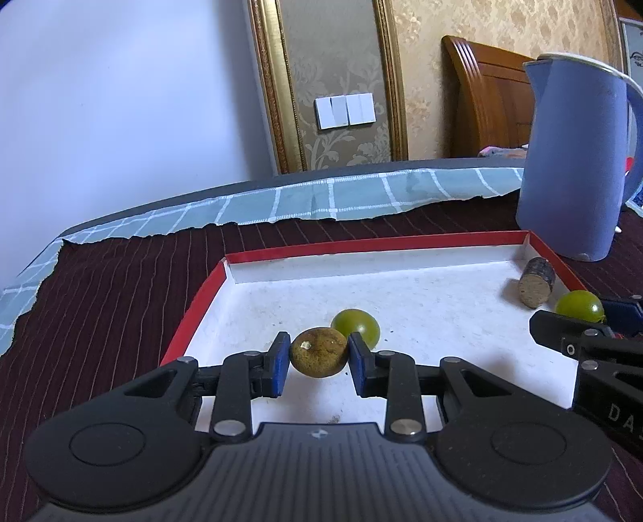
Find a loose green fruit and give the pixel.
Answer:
(356, 326)

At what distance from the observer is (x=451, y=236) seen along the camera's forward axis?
264 mm

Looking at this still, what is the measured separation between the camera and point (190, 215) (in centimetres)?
49.2

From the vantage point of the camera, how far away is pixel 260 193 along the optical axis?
50.7cm

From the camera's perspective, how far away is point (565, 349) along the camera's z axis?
0.102 metres

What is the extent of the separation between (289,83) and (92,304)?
67.2cm

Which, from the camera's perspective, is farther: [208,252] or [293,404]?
[208,252]

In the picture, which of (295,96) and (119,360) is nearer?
(119,360)

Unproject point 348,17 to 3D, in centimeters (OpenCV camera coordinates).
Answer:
(8.4, -69.3, 61.8)

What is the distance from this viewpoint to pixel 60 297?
12.81 inches

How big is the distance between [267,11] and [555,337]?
83.6 cm

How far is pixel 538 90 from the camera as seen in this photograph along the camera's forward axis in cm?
22.1

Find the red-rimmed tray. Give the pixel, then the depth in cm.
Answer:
(402, 245), 27.1 cm

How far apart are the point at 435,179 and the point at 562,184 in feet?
0.796

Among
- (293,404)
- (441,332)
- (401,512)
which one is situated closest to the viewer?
(401,512)

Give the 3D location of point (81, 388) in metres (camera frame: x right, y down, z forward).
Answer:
(-0.220, 0.114, 0.197)

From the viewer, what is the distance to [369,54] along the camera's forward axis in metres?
0.693

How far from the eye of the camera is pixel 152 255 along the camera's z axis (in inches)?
14.97

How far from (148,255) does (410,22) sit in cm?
99.6
